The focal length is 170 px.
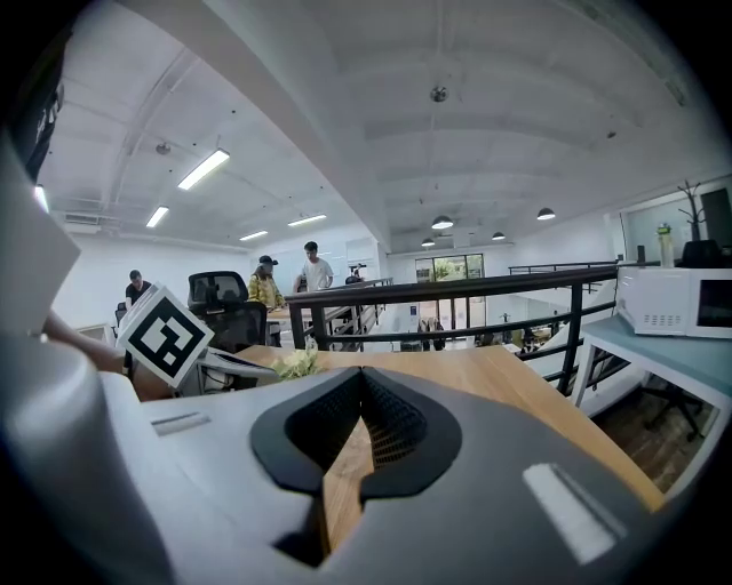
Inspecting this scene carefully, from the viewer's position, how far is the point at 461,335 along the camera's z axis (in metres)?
0.751

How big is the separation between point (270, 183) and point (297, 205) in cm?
128.2

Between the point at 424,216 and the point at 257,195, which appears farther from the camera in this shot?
the point at 424,216

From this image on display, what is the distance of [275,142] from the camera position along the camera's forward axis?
2.412m

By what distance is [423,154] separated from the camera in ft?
10.343

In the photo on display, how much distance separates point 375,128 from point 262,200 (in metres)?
3.748

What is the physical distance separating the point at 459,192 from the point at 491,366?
5.894 m

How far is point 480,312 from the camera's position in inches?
283.44

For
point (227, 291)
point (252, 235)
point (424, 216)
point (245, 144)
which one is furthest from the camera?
point (424, 216)

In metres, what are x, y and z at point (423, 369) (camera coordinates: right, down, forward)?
(0.191, 0.267, 0.517)

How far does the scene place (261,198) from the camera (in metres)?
4.206

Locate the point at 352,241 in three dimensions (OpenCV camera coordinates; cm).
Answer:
(-40.2, -151.5, 556.3)

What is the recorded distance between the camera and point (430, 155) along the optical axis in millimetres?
3181

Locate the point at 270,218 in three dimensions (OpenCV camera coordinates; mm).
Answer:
(-3314, -2419, 5400)

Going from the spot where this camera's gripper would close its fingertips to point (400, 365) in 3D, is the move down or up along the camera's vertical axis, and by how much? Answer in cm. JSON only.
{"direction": "down", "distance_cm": 21.9}

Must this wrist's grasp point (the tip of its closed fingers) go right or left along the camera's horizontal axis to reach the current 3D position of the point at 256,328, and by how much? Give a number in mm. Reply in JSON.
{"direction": "left", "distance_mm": 633}

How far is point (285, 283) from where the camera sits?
5.692m

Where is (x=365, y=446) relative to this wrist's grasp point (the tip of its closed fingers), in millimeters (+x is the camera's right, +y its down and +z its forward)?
(8, 244, 150)

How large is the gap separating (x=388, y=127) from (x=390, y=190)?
7.315ft

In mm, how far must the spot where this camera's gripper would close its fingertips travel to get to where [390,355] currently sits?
598

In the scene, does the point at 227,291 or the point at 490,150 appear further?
the point at 490,150

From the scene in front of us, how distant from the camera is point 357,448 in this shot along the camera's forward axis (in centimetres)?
25.1

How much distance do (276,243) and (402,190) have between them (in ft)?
15.252

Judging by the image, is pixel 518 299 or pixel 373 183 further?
pixel 518 299

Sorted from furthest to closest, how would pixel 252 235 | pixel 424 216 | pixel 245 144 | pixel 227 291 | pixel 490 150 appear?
1. pixel 424 216
2. pixel 252 235
3. pixel 490 150
4. pixel 245 144
5. pixel 227 291

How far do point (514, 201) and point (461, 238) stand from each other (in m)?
2.445

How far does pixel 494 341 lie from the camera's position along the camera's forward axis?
5.315m
